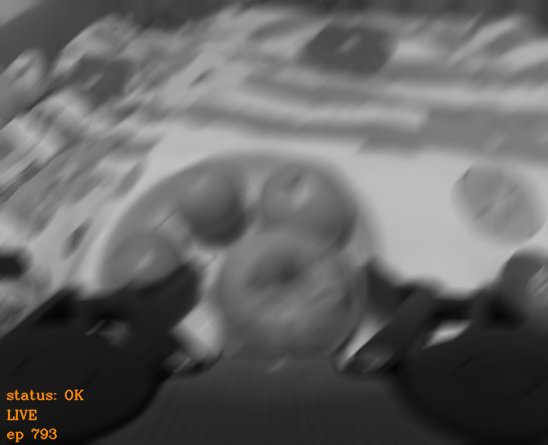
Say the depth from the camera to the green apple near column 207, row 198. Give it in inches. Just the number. 8.2
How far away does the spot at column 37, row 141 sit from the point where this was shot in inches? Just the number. 26.7
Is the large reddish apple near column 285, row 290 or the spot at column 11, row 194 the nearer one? large reddish apple near column 285, row 290
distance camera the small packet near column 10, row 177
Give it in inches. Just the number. 22.6
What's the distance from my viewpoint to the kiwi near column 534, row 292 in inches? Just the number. 5.4
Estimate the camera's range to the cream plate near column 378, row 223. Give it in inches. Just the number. 7.6
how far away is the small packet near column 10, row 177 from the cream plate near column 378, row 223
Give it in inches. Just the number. 32.0
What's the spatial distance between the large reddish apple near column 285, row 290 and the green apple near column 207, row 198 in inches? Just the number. 4.5
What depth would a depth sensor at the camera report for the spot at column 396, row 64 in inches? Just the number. 25.4
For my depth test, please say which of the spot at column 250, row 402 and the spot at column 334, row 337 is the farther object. spot at column 334, row 337
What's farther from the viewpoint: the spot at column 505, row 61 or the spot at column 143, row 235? spot at column 505, row 61
